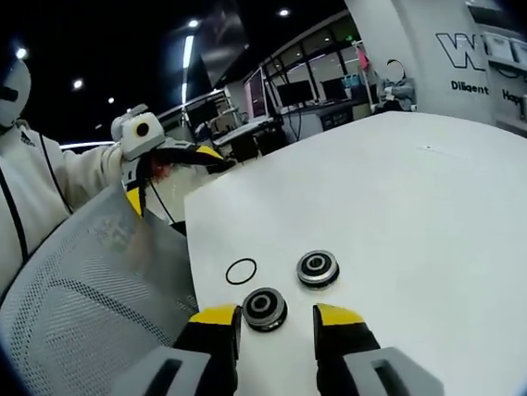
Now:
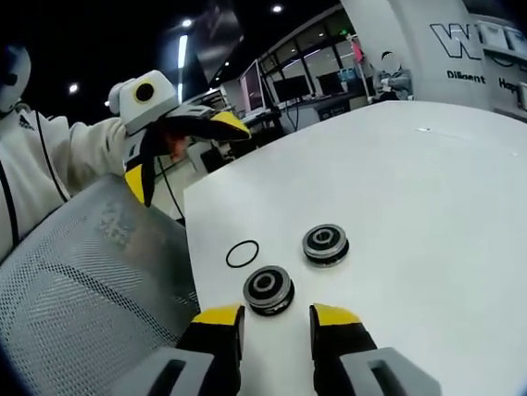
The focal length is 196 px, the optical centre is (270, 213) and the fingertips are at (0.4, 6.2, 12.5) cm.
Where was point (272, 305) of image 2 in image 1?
[267, 324]
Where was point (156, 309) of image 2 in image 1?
[158, 317]
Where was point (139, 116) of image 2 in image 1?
[137, 147]
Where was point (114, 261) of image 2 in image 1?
[119, 275]
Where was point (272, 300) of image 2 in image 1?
[268, 319]
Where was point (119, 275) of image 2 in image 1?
[123, 287]
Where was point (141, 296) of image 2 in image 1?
[144, 306]
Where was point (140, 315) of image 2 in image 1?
[144, 325]
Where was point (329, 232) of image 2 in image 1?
[321, 258]
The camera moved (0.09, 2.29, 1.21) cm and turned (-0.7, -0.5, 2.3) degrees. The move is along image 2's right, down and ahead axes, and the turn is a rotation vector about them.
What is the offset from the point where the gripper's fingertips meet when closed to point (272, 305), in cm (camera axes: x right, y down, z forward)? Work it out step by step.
Same point in image 1: (267, 324)
Lens distortion: too large to triangulate
Depth ≈ 14.1 cm
Right of the camera ≈ 0.1 cm
Down from the camera ≈ 7.2 cm
Offset = (right, down, depth) - fingertips = (0.1, 7.2, 14.1) - (0.4, 6.2, 12.5) = (-0.3, 1.0, 1.6) cm
Would the fingertips close on that exact spot? no
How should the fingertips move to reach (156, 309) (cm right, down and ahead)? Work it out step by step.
Same point in image 1: (158, 317)
Lens distortion: too large to triangulate
Depth ≈ 16.3 cm
Right of the camera ≈ -12.1 cm
Down from the camera ≈ 10.1 cm
Offset = (right, down, depth) - fingertips = (-12.1, 10.1, 16.3) - (0.4, 6.2, 12.5) = (-12.5, 3.9, 3.8) cm
Would the fingertips close on that exact spot? no
